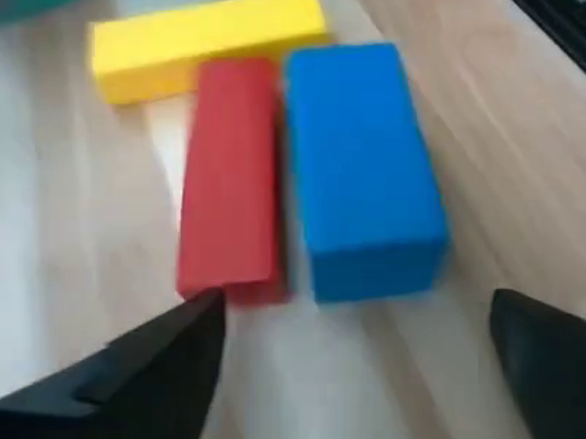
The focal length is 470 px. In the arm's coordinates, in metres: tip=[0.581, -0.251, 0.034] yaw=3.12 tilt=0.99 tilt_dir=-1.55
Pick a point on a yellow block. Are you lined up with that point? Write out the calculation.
Yellow block: pixel (209, 41)
Going straight down, the gripper lands at: (362, 313)
Offset right in the picture ≈ -0.044 m
Offset up in the picture ≈ 0.086 m
Picture right, in the arm's axes = (cos(yaw), sin(yaw)) = (cos(3.12), sin(3.12)) = (-1.000, 0.022)
Picture up, in the arm's axes = (-sin(yaw), cos(yaw)) = (-0.022, -1.000)
Move = offset right * picture right + offset up * picture up = -0.044 * (-1.000, 0.022) + 0.086 * (-0.022, -1.000) = (0.042, -0.087) m
Target = tip + move = (0.581, -0.251) + (0.042, -0.087) = (0.623, -0.338) m
Length of the move = sqrt(0.042^2 + (-0.087)^2) = 0.097 m
Lined up (within 0.02 m)? 0.097 >= 0.02, so no
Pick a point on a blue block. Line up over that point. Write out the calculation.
Blue block: pixel (360, 168)
Going straight down, the gripper lands at: (362, 313)
Offset right in the picture ≈ 0.001 m
Offset up in the picture ≈ 0.023 m
Picture right, in the arm's axes = (cos(yaw), sin(yaw)) = (cos(3.12), sin(3.12)) = (-1.000, 0.022)
Picture up, in the arm's axes = (-sin(yaw), cos(yaw)) = (-0.022, -1.000)
Move = offset right * picture right + offset up * picture up = 0.001 * (-1.000, 0.022) + 0.023 * (-0.022, -1.000) = (-0.002, -0.023) m
Target = tip + move = (0.581, -0.251) + (-0.002, -0.023) = (0.579, -0.274) m
Length of the move = sqrt((-0.002)^2 + (-0.023)^2) = 0.023 m
Already lined up (within 0.02 m)? 0.023 >= 0.02, so no
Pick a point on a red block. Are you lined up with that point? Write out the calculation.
Red block: pixel (229, 174)
Going straight down, the gripper lands at: (362, 313)
Offset right in the picture ≈ -0.033 m
Offset up in the picture ≈ 0.035 m
Picture right, in the arm's axes = (cos(yaw), sin(yaw)) = (cos(3.12), sin(3.12)) = (-1.000, 0.022)
Picture up, in the arm's axes = (-sin(yaw), cos(yaw)) = (-0.022, -1.000)
Move = offset right * picture right + offset up * picture up = -0.033 * (-1.000, 0.022) + 0.035 * (-0.022, -1.000) = (0.032, -0.036) m
Target = tip + move = (0.581, -0.251) + (0.032, -0.036) = (0.613, -0.287) m
Length of the move = sqrt(0.032^2 + (-0.036)^2) = 0.048 m
Lined up (within 0.02 m)? 0.048 >= 0.02, so no
